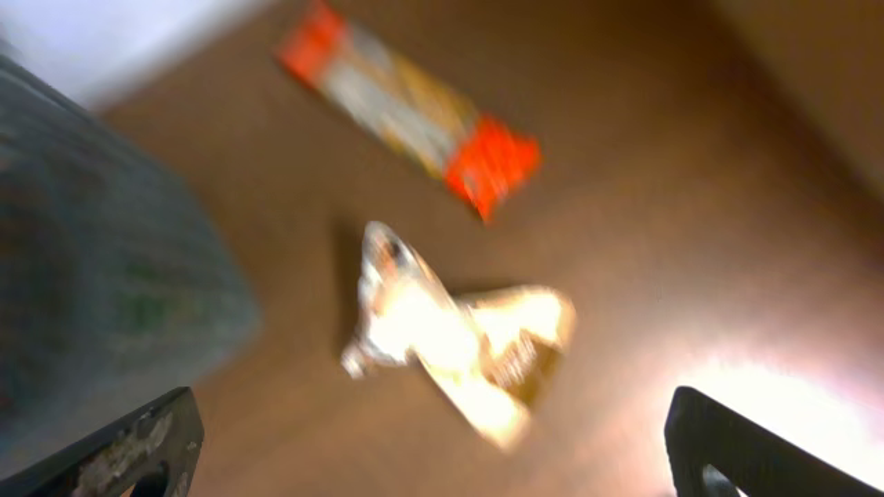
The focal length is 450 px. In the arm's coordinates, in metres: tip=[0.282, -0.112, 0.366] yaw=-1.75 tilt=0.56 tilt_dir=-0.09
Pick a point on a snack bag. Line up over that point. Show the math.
Snack bag: pixel (456, 332)
Where the gripper would land: (458, 331)
Offset right in the image ~ -0.001 m
Offset up in the image ~ 0.000 m
Image right, in the arm's axes = (cos(yaw), sin(yaw)) = (cos(-1.75), sin(-1.75)) = (-0.178, -0.984)
Image up, in the arm's axes = (-sin(yaw), cos(yaw)) = (0.984, -0.178)
Move = offset right * image right + offset up * image up = -0.001 * (-0.178, -0.984) + 0.000 * (0.984, -0.178) = (0.000, 0.001) m
Target = tip + move = (0.282, -0.112) + (0.000, 0.001) = (0.282, -0.111) m
Distance to move = sqrt(0.000**2 + 0.001**2) = 0.001 m
Lined up already (within 0.02 m)? 0.001 < 0.02, so yes
